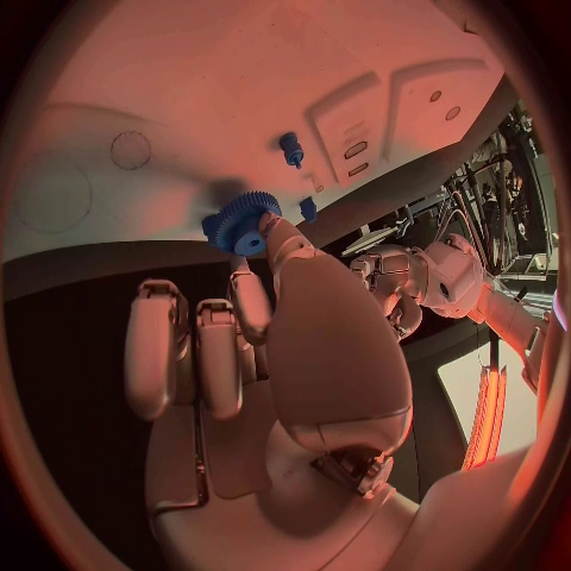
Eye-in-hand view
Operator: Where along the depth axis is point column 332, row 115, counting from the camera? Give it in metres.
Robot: approximately 0.08 metres
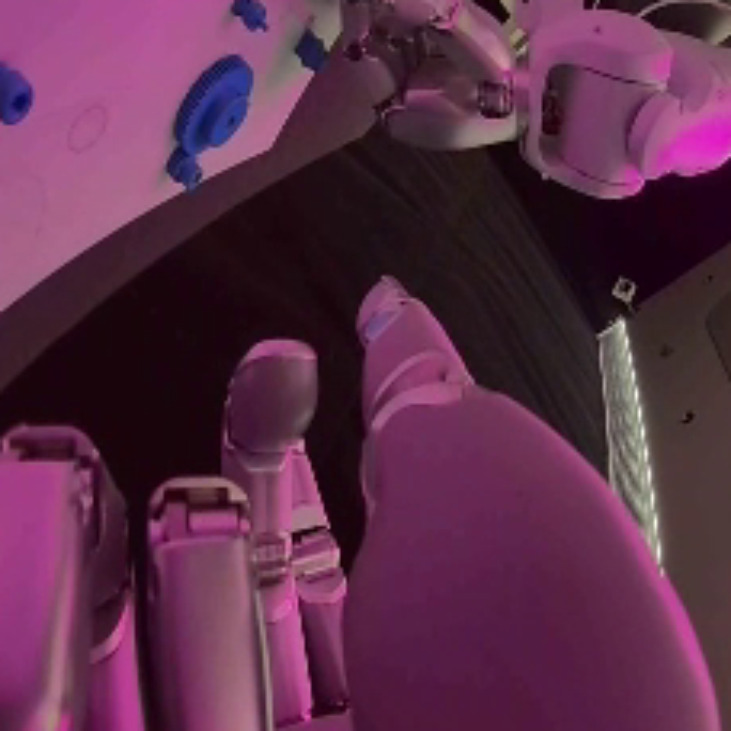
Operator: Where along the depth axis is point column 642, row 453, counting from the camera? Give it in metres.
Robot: approximately 1.80 metres
